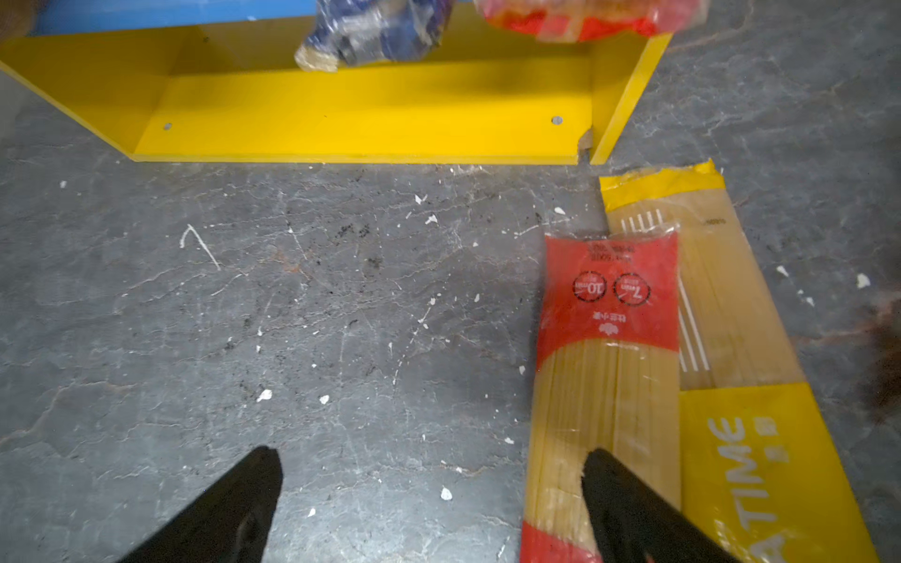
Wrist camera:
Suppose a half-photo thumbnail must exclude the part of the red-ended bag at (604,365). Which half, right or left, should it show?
left
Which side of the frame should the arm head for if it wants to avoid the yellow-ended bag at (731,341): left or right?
left
